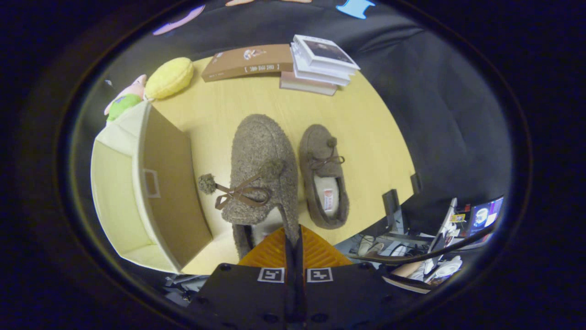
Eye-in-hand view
Input: For my depth test, please say which of the surface at x=252, y=94 and the surface at x=338, y=89 is the farther object.
Output: The surface at x=338, y=89.
Input: Which is closer to where the photo was taken from, the surface at x=344, y=153 or the surface at x=402, y=243?
Output: The surface at x=344, y=153.
Input: How far does the camera sit from the surface at x=182, y=127? A rough figure will do.
Output: 11 in.
Input: Roughly how far is the surface at x=182, y=127 from the surface at x=252, y=94 in the actual scene? A rough figure will do.
Output: 8 in.
Input: distance from camera to the surface at x=315, y=96? A rough figure will do.
Output: 15 in.
Input: Can you estimate how far the surface at x=344, y=153 is from the surface at x=348, y=65? A rough figure will do.
Output: 12 in.
Input: Where along the depth axis is the surface at x=348, y=65, counting from the camera? A rough figure will do.
Output: 12 in.
